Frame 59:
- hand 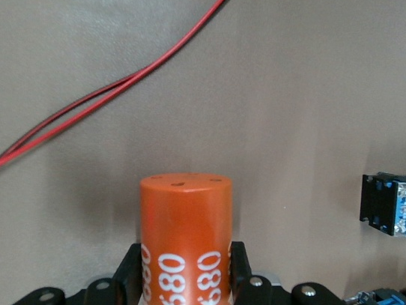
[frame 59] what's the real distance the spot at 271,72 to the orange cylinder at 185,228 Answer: 11 cm.
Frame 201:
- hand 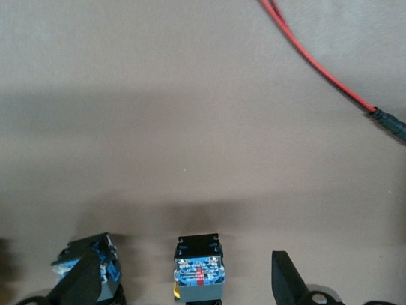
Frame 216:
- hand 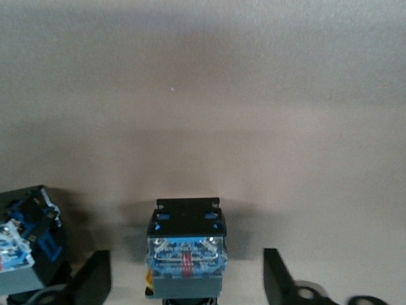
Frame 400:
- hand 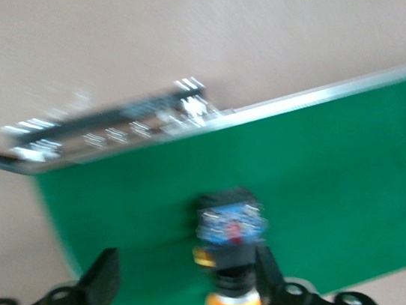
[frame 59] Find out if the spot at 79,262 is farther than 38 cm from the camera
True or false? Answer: False.
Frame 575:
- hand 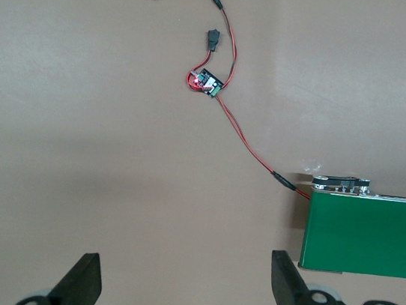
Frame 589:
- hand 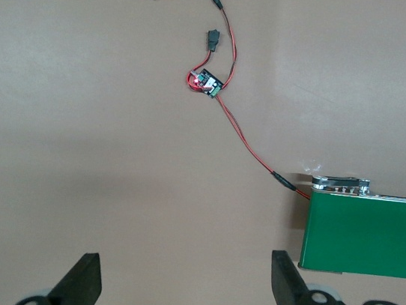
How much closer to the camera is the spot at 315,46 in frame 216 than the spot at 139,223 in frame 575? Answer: 49 cm.
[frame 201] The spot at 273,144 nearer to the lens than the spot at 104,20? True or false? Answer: False.
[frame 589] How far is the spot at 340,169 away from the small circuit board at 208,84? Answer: 32 cm.
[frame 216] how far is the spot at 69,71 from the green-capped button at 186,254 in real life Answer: 9 cm.
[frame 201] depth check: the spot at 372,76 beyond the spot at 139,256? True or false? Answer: False.
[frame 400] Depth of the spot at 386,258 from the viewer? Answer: 22 cm.
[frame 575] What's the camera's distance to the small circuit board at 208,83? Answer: 55 cm.
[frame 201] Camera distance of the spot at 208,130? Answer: 21 cm.
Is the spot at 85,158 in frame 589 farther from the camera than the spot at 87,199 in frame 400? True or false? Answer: True.
